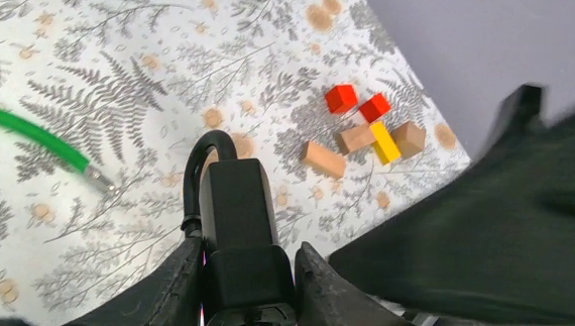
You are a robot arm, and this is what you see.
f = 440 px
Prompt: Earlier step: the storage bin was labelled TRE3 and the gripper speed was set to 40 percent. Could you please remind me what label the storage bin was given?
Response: TRE3

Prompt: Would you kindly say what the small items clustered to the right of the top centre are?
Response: Small coloured blocks

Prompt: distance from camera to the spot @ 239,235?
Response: 12.5 centimetres

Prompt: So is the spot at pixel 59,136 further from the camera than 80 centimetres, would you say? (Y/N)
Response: N

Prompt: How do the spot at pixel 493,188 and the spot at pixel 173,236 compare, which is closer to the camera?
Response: the spot at pixel 493,188

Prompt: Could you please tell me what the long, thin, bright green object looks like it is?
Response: A cable or tube with a metallic tip

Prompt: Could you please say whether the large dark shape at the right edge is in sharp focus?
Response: No, the large dark shape at the right edge looks blurred.

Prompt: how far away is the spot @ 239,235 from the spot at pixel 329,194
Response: 35.6 centimetres

